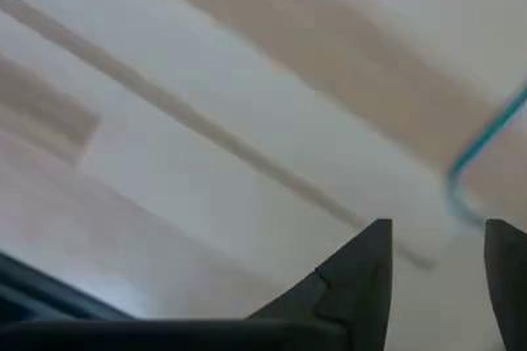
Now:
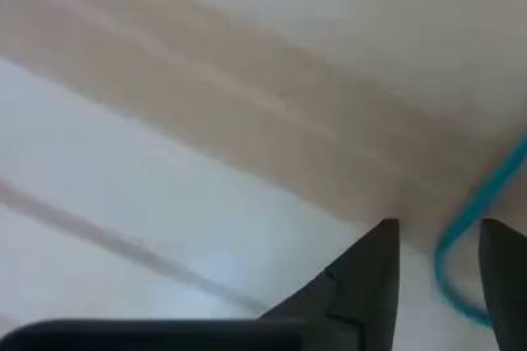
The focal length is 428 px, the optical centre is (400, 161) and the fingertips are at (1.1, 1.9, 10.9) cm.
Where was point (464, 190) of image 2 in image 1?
[471, 132]
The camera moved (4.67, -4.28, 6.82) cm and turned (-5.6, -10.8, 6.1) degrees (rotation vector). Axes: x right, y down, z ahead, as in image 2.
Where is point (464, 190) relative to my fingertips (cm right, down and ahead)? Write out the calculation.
In image 1: (471, 132)
Lens distortion: small
Without the rotation = (471, 132) rotated by (5.6, 10.8, -6.1) degrees = (553, 75)
Parallax in y = 75 − 190 = -115 px
Pixels from centre = 75 − 161 = -86 px
Depth = (focal length × move down − pixels from centre × move ahead) ÷ parallax = (428 × (-4.28) − (-86) × 6.82) ÷ (-115) = (-1831.84 − (-586.52)) ÷ (-115) = -1245.32 ÷ (-115) = 10.8 cm
Right of the camera = (x − centre x) × depth ÷ focal length = (464 − 400) × 10.8 ÷ 428 = 1.6 cm
Down from the camera = (y − centre y) × depth ÷ focal length = (190 − 161) × 10.8 ÷ 428 = 0.7 cm
Offset = (right, down, depth) − fingertips = (1.6, 0.7, 10.8) − (1.1, 1.9, 10.9) = (0.5, -1.2, -0.1) cm
Between the fingers? maybe
